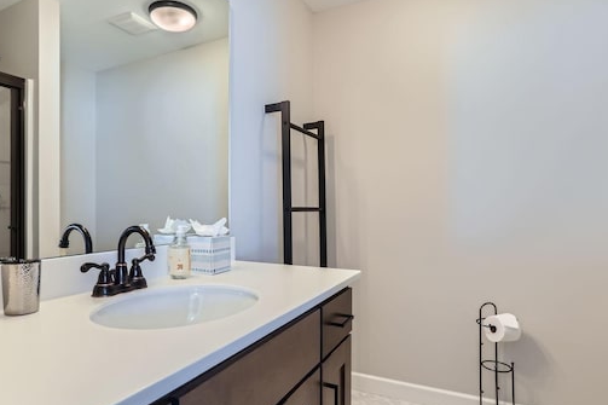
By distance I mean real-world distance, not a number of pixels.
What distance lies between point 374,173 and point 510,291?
2.99 feet

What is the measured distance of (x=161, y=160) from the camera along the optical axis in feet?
4.36

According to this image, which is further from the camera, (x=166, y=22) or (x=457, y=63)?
(x=457, y=63)

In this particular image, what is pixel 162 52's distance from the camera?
4.35 ft

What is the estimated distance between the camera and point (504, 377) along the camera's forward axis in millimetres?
2000

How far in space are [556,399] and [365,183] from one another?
1383 millimetres

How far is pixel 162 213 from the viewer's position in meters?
1.35

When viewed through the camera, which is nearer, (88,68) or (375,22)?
(88,68)

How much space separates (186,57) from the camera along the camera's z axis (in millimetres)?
1431

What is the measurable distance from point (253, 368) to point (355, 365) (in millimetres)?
1763

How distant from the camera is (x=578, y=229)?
1.89 metres

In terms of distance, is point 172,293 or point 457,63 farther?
point 457,63

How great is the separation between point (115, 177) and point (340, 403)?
0.97 metres

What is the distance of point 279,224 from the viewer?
2077 millimetres

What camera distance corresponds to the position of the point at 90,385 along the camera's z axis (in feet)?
1.61

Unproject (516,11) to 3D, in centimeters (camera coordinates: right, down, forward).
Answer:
(104, -94, 200)

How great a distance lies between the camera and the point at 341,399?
4.05ft

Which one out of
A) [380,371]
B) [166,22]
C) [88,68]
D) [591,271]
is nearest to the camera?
[88,68]

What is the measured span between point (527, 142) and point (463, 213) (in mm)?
448

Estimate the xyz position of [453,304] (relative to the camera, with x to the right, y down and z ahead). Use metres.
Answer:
(0.78, 0.53, 2.11)

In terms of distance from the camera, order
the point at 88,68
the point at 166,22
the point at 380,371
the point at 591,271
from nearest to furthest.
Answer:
1. the point at 88,68
2. the point at 166,22
3. the point at 591,271
4. the point at 380,371

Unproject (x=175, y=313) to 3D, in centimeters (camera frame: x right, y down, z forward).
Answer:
(-36, 31, 108)

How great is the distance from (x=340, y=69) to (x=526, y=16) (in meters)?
0.96
